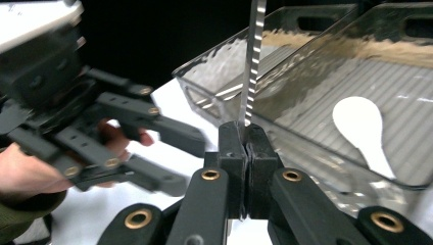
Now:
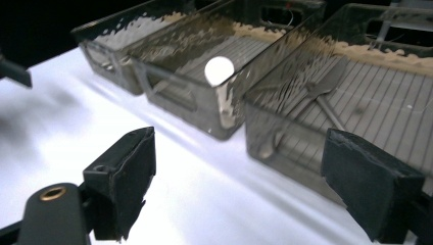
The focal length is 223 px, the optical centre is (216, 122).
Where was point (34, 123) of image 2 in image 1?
hidden
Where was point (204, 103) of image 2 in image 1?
[373, 196]
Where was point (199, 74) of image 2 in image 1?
[319, 116]
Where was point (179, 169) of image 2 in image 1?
out of view
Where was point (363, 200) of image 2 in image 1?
on the gripper
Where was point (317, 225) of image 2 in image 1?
out of view
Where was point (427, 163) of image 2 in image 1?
out of view
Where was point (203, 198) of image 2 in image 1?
out of view
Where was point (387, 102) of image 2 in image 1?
out of view
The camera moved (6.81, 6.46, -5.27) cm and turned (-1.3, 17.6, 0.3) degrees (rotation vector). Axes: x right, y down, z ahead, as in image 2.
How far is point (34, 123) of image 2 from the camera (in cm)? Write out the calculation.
Match in image 1: hidden, so can't triangulate
Depth ≈ 33.0 cm
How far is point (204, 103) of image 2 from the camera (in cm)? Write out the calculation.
Match in image 1: (373, 196)
Lens distortion: small
Without the rotation = (373, 196) rotated by (1.3, -17.6, -0.3) degrees = (286, 180)
Parallax in x = 286 − 204 = 82 px
Pixels from centre = 286 − 216 = 70 px
Depth = (focal length × move right − pixels from centre × move ahead) ÷ parallax = (223 × 6.81 − 70 × (-5.27)) ÷ 82 = (1518.63 − (-368.9)) ÷ 82 = 1887.53 ÷ 82 = 23.0 cm
